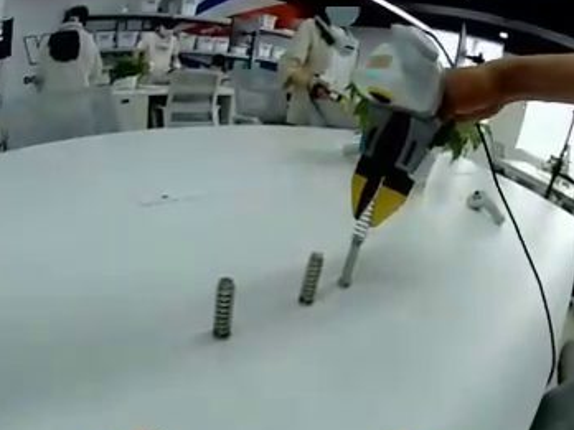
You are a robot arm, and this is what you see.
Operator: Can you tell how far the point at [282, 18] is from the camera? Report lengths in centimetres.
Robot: About 574.0 cm.
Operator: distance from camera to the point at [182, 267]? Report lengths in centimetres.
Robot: About 38.2 cm.
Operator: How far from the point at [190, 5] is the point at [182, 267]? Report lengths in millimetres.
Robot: About 5928 mm.
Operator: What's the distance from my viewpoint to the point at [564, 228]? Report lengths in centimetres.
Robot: About 104.5 cm.
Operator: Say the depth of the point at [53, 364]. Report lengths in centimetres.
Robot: About 22.0 cm.
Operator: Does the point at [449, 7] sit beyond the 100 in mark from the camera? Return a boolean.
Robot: True
